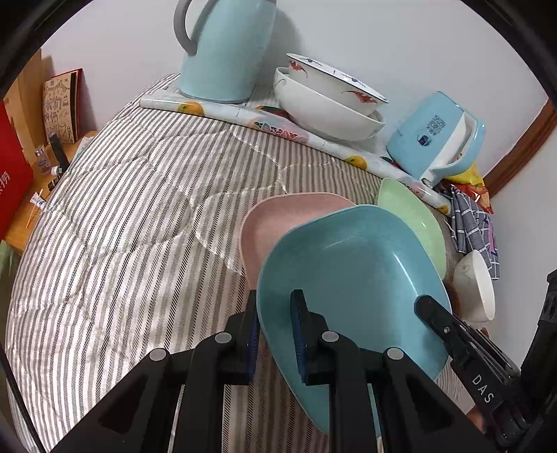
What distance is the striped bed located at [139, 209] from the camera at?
roughly 0.16 m
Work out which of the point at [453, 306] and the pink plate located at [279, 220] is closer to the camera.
the pink plate located at [279, 220]
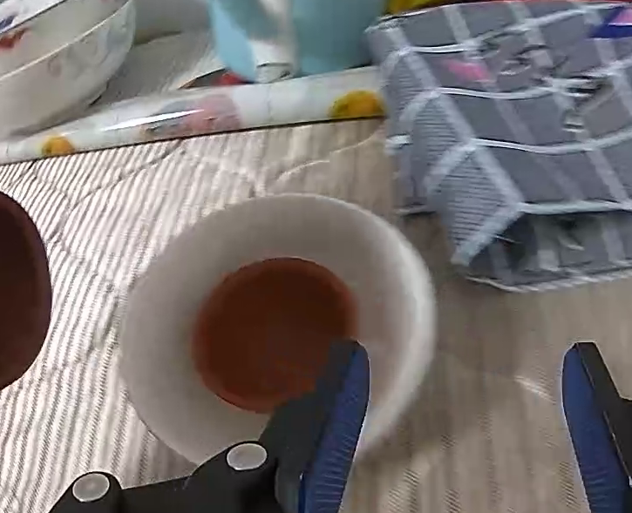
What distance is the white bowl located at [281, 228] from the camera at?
roughly 0.24 m
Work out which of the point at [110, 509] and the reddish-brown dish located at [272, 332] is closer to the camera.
the point at [110, 509]
